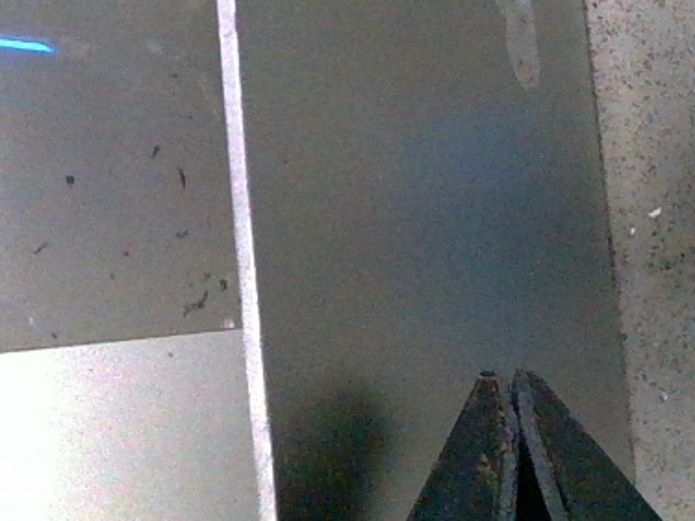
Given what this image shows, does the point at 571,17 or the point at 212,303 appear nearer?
the point at 212,303

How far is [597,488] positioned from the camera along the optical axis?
7.4 centimetres

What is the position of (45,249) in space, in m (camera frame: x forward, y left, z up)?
(0.234, 0.091, 0.004)

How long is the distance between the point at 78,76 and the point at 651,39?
0.211 meters

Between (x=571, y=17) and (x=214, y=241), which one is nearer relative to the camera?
(x=214, y=241)

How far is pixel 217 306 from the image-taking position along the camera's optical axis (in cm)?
24.0

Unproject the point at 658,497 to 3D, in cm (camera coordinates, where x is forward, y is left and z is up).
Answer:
(26.8, -11.6, -8.9)

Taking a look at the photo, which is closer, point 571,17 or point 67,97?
point 67,97

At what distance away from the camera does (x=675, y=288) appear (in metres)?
0.274

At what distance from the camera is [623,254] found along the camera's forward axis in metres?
0.271

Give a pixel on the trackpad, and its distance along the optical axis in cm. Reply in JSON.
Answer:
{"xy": [97, 130], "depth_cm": 23.8}

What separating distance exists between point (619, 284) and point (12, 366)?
0.676ft

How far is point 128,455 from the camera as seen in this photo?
23.4 centimetres

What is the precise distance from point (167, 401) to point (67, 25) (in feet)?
0.399

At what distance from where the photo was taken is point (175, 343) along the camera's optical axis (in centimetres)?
23.8

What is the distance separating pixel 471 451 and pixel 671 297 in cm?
22.3

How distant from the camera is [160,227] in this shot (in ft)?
0.784

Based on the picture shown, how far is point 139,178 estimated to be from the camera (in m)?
0.239
